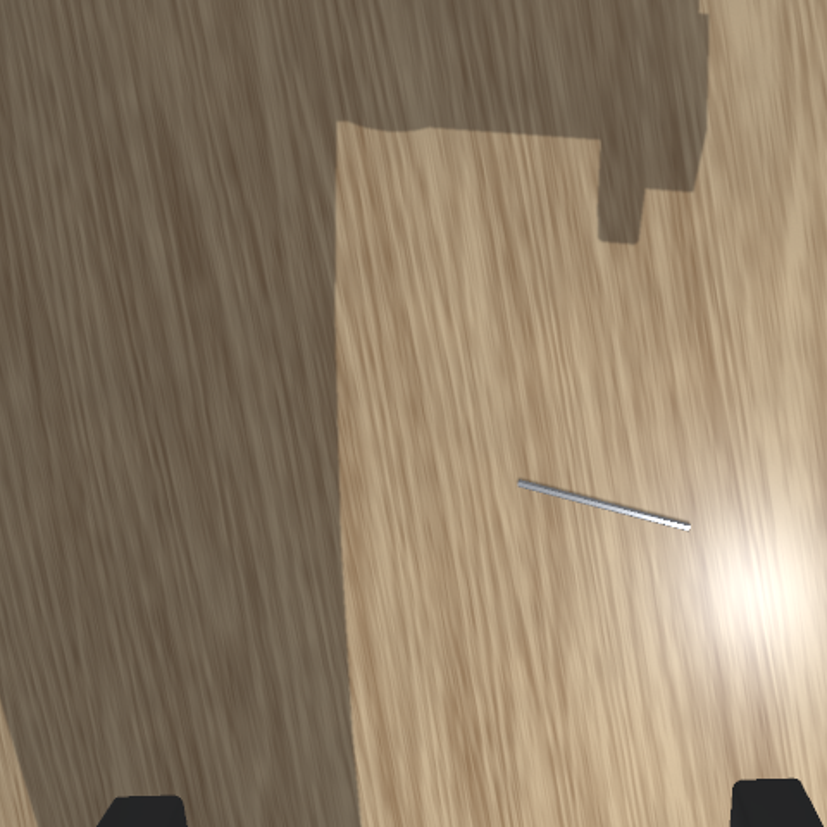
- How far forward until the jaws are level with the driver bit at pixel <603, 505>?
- 0.225 m
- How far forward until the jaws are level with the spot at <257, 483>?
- 0.269 m
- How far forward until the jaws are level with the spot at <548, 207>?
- 0.259 m
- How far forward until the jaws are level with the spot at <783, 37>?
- 0.249 m
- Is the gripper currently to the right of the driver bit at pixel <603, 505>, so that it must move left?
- no
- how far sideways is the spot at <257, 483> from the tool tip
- left 0.123 m
